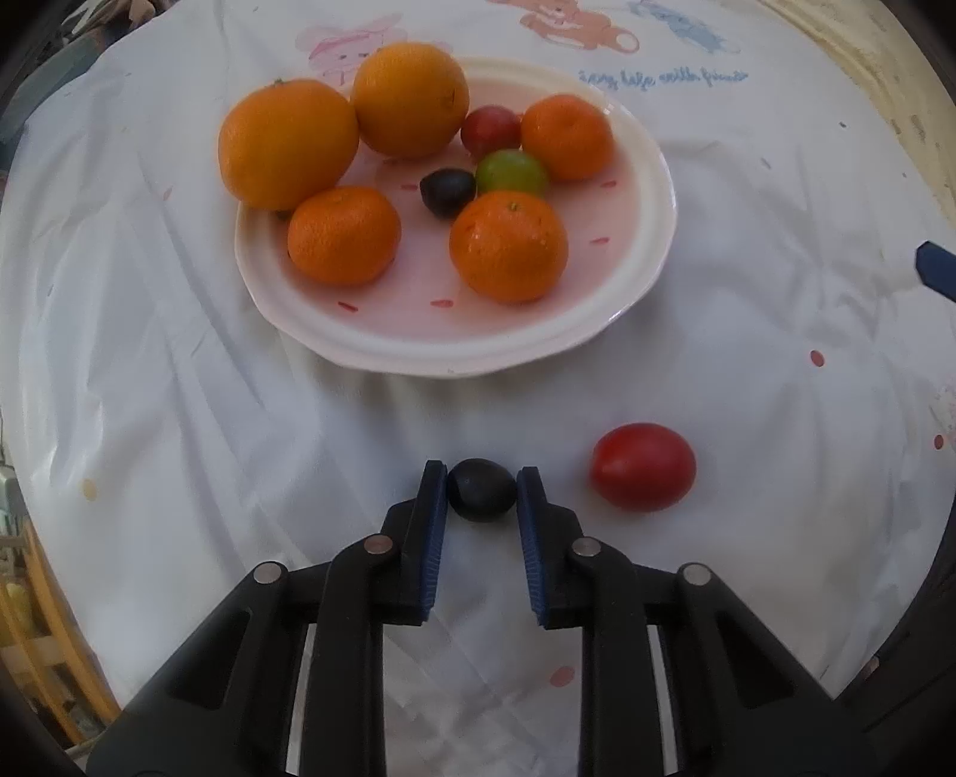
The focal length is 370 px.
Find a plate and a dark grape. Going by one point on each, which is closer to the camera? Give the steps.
Plate: pixel (588, 274), depth ≈ 13.6 cm
Dark grape: pixel (481, 489), depth ≈ 11.0 cm
Compare the depths: 11.0 < 13.6
Closer to the camera: dark grape
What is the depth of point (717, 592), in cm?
5.6
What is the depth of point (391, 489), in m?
0.120
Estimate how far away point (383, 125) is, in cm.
12.8
